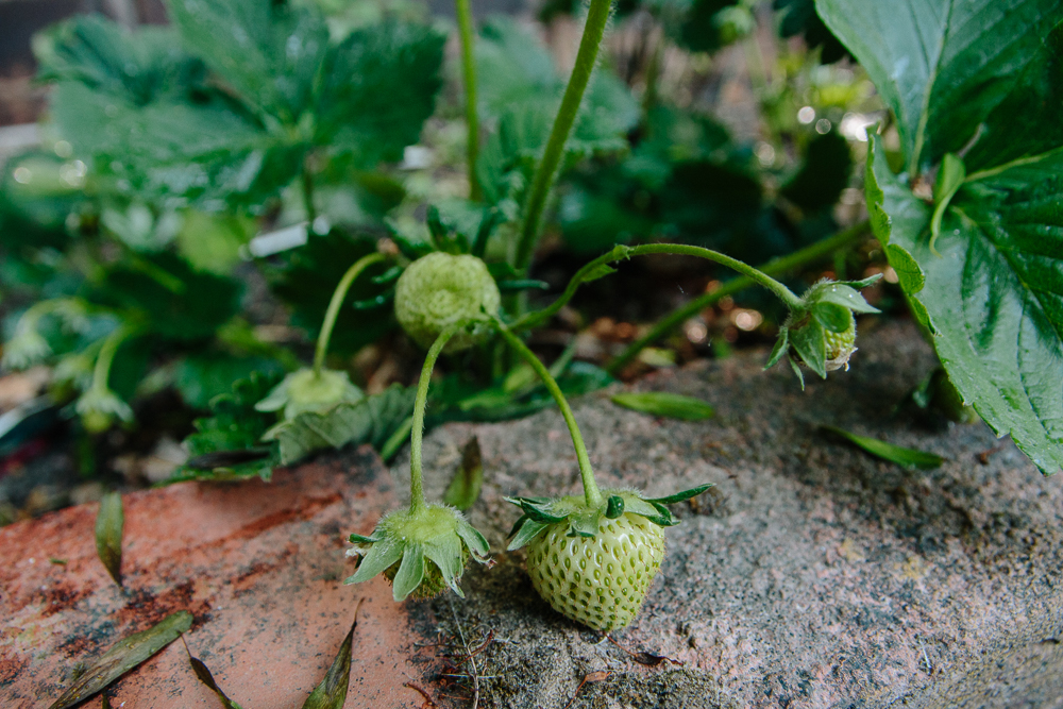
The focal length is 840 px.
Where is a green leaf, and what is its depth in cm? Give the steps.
Location: (173, 147)
Endpoints: (52, 117), (292, 172)
Size in pixels = sqrt((292 - 52)^2 + (172 - 117)^2) = 246 px
True size ≈ 6.1 cm
Distance from the camera = focal length * true size / size in pixels = 840 * 6.1 / 246 = 20.8 cm
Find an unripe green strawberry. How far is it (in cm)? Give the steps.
Location: (595, 551)
Endpoints: (527, 563), (710, 485)
Size in pixels = sqrt((710 - 527)^2 + (563 - 485)^2) = 199 px
True size ≈ 3.1 cm
Distance from the camera = focal length * true size / size in pixels = 840 * 3.1 / 199 = 13.1 cm
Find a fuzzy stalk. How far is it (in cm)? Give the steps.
Location: (736, 287)
Endpoints: (606, 366), (867, 223)
Size in pixels = sqrt((867 - 606)^2 + (366 - 223)^2) = 298 px
True size ≈ 6.5 cm
Distance from the camera = focal length * true size / size in pixels = 840 * 6.5 / 298 = 18.3 cm
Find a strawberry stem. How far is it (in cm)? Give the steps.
Location: (420, 419)
Endpoints: (409, 510), (441, 332)
Size in pixels = sqrt((441 - 409)^2 + (510 - 332)^2) = 181 px
True size ≈ 3.0 cm
Distance from the camera = focal length * true size / size in pixels = 840 * 3.0 / 181 = 13.9 cm
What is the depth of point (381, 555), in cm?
13.1
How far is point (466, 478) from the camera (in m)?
0.168
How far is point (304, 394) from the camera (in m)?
0.169
